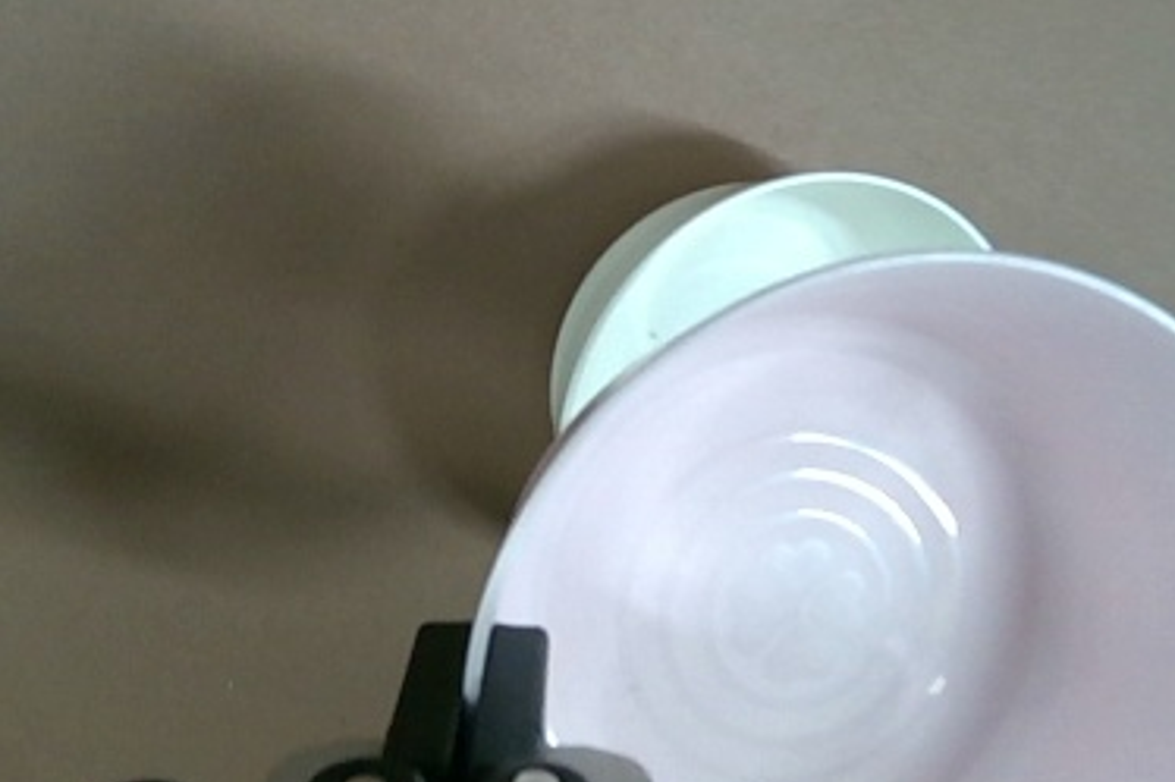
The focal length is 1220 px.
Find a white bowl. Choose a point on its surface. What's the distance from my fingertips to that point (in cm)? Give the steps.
Where the fingertips would meet: pixel (480, 746), depth ≈ 16.4 cm
White bowl: pixel (721, 274), depth ≈ 28.4 cm
Forward = object depth - fingertip depth = 28.4 - 16.4 = 12.0 cm
Right of the fingertips ≈ 4.9 cm
Down from the fingertips ≈ -6.5 cm
Total distance = sqrt(forward^2 + right^2 + down^2) = sqrt(12.0^2 + 4.9^2 + (-6.5)^2) = 14.5 cm
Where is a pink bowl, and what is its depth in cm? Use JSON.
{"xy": [956, 617], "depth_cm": 19.7}
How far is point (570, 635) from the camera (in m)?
0.182
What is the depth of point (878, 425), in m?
0.189
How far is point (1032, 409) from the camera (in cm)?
17.8
